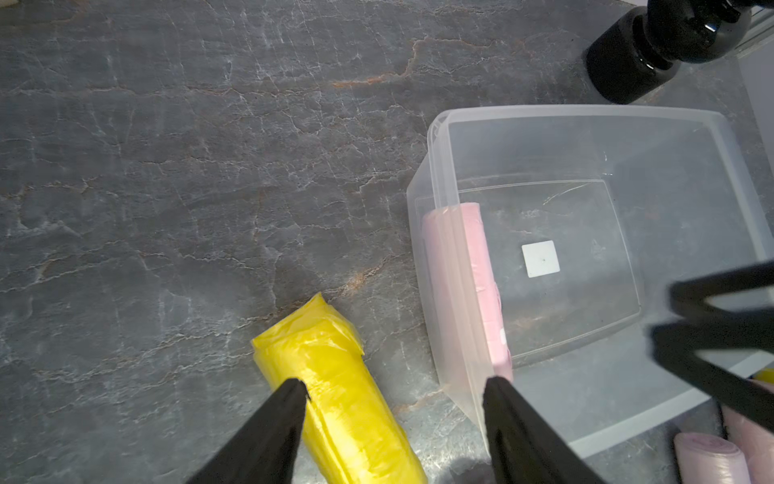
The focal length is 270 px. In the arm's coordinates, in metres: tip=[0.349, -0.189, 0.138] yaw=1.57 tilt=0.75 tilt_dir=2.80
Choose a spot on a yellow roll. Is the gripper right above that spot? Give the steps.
Yellow roll: pixel (334, 376)
Going straight down, the gripper lands at: (351, 353)
Error right in the picture ≈ -0.010 m
Error up in the picture ≈ -0.011 m
Picture right, in the arm's axes = (cos(yaw), sin(yaw)) = (cos(1.57), sin(1.57)) = (0.001, 1.000)
Picture up, in the arm's axes = (-sin(yaw), cos(yaw)) = (-1.000, 0.001)
Move = error right * picture right + error up * picture up = -0.010 * (0.001, 1.000) + (-0.011) * (-1.000, 0.001) = (0.011, -0.010) m
Target = tip + move = (0.349, -0.189) + (0.011, -0.010) = (0.360, -0.199) m
Length of the move = sqrt(0.011^2 + (-0.010)^2) = 0.015 m
Lined up (within 0.02 m)? 0.015 < 0.02, so yes
